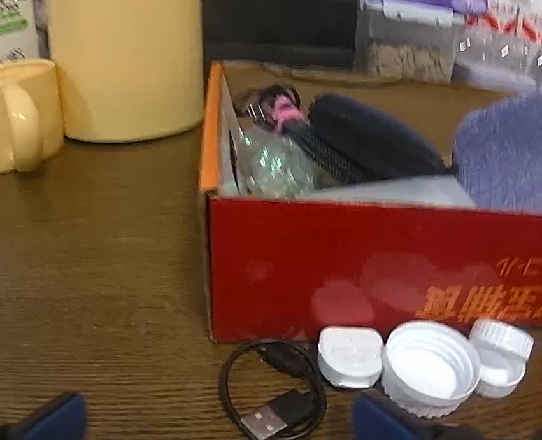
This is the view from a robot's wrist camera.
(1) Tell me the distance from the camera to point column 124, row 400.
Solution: From the lens, point column 124, row 400 is about 7 in away.
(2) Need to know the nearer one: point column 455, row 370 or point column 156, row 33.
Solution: For point column 455, row 370 versus point column 156, row 33, closer to the camera is point column 455, row 370.
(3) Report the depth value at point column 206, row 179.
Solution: From the viewpoint of this photo, point column 206, row 179 is 7 in away.
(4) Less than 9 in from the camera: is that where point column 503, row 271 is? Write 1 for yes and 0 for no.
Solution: 1
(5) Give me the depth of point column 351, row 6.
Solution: The distance between the lens and point column 351, row 6 is 19 in.
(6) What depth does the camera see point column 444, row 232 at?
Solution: The image puts point column 444, row 232 at a depth of 7 in.
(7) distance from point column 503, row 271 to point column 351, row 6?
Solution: The direct distance between point column 503, row 271 and point column 351, row 6 works out to 16 in.
